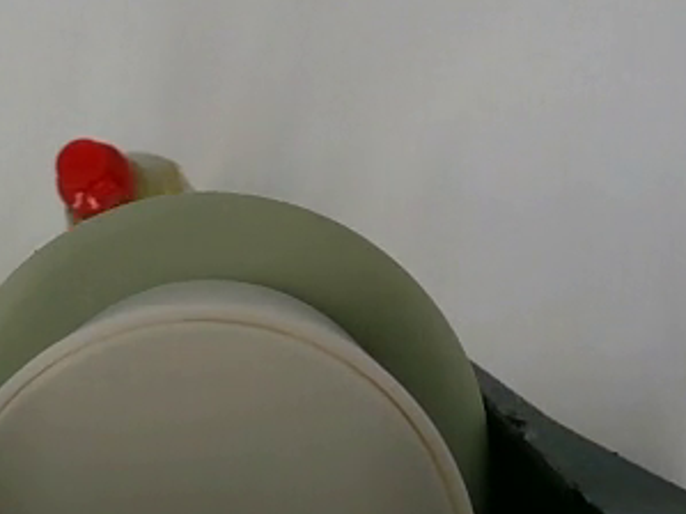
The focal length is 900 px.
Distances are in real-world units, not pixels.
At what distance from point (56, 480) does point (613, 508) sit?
52 millimetres

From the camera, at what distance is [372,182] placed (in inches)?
21.28

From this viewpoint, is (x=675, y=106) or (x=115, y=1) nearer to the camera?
(x=675, y=106)

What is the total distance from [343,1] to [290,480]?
1.741 ft

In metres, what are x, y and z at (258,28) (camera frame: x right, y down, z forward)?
(-0.055, -0.148, 0.576)

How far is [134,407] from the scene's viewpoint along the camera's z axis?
0.08 metres

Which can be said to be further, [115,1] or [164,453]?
[115,1]

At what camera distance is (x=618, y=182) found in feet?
1.75

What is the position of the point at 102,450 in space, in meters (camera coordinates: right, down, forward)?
(-0.022, 0.018, 0.080)

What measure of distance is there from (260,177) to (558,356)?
0.654 ft

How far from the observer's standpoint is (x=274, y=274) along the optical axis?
4.19 inches

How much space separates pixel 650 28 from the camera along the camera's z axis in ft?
1.84

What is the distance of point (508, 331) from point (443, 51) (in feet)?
0.59

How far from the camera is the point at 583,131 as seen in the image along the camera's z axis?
544 millimetres

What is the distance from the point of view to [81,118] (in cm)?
56.3

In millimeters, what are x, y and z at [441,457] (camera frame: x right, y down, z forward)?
(9, 18, 84)

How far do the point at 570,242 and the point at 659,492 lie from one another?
44.1cm

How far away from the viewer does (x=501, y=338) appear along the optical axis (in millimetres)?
509

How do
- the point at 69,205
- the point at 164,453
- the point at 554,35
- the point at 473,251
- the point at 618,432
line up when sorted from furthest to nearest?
1. the point at 554,35
2. the point at 473,251
3. the point at 618,432
4. the point at 69,205
5. the point at 164,453

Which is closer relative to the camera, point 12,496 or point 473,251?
point 12,496

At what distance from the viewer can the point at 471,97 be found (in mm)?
554

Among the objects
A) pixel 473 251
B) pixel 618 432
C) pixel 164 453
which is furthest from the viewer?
pixel 473 251
